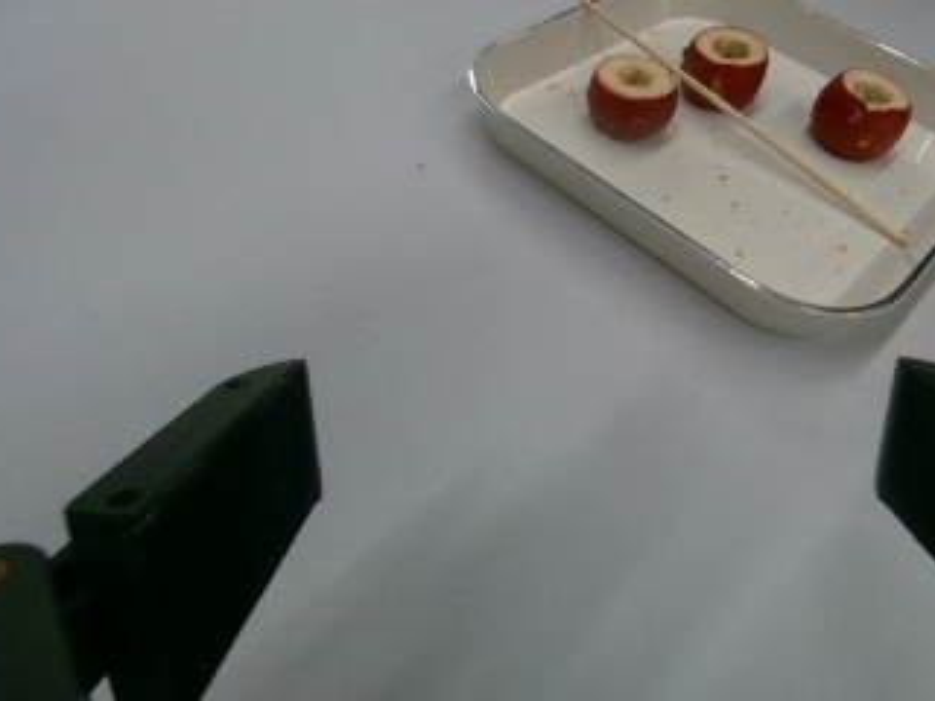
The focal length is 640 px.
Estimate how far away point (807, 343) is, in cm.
17.3
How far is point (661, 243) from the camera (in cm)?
17.4
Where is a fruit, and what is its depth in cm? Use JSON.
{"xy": [860, 109], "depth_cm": 20.7}
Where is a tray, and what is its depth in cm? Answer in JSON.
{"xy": [693, 188], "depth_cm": 20.3}
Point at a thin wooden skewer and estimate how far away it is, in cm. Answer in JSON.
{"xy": [878, 223], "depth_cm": 20.0}
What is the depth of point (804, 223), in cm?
19.9
